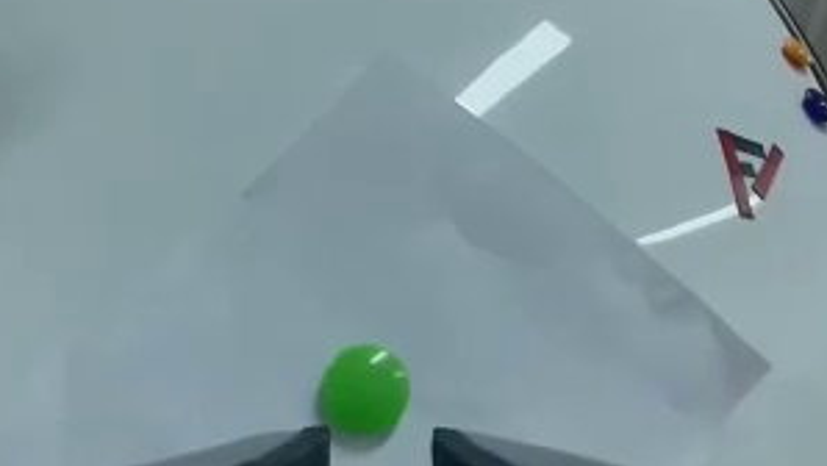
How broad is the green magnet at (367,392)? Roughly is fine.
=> ~0.03 m
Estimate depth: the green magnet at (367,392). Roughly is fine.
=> ~0.14 m
